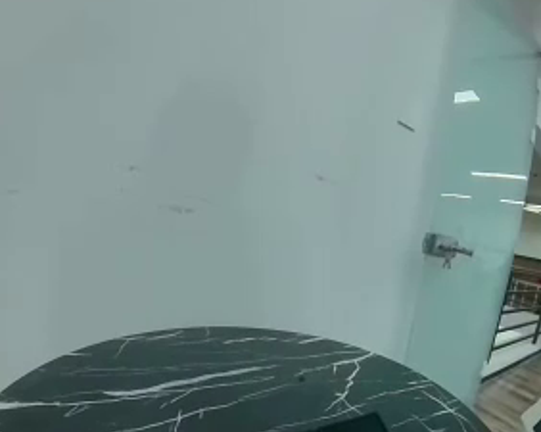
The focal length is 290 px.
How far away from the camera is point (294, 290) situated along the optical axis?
0.832m

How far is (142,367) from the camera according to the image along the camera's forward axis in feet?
1.651

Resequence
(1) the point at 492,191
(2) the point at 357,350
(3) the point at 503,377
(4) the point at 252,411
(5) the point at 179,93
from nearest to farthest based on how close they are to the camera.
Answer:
(4) the point at 252,411
(2) the point at 357,350
(5) the point at 179,93
(1) the point at 492,191
(3) the point at 503,377

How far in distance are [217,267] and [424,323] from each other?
0.848 m

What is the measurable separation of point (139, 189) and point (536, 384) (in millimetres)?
2968

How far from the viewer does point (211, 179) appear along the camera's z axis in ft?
2.513

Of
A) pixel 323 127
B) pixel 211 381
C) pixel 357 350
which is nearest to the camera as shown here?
pixel 211 381

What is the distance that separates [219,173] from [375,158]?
483 mm

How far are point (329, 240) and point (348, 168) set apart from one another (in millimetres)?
232

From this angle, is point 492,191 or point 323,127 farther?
point 492,191

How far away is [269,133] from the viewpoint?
2.668ft

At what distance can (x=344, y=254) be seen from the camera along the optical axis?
2.919 ft

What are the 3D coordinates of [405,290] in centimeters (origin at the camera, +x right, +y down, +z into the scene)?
(49.4, 26.7, 97.5)

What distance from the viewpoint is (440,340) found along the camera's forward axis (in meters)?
1.048

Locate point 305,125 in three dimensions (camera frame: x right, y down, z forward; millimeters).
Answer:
(89, -254, 847)

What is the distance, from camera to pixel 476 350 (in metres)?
1.156

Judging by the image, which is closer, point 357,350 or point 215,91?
point 357,350

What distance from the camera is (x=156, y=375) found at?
0.481 m

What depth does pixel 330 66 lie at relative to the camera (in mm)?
863

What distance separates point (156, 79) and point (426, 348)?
4.281ft

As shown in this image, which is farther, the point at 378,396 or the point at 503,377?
the point at 503,377

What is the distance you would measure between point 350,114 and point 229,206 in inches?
17.83

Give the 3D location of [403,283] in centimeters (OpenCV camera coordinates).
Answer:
(48.1, 23.5, 97.2)
